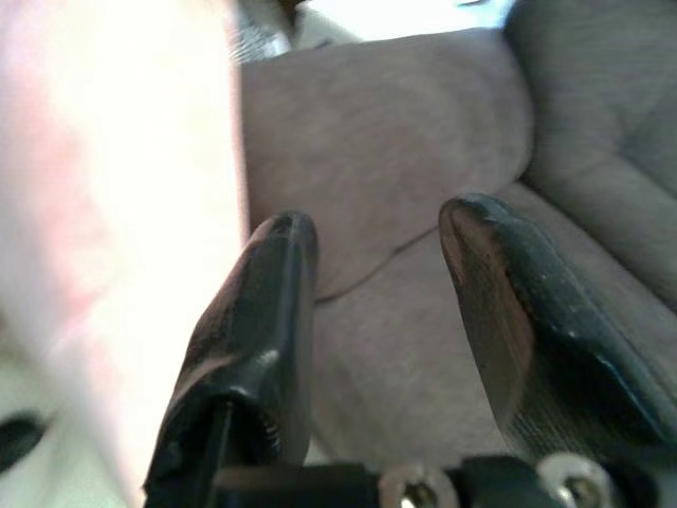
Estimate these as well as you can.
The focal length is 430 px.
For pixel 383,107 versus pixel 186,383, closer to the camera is pixel 186,383.
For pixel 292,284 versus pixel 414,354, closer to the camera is pixel 292,284.
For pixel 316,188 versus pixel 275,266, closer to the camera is pixel 275,266.
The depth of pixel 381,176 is 17.8in.
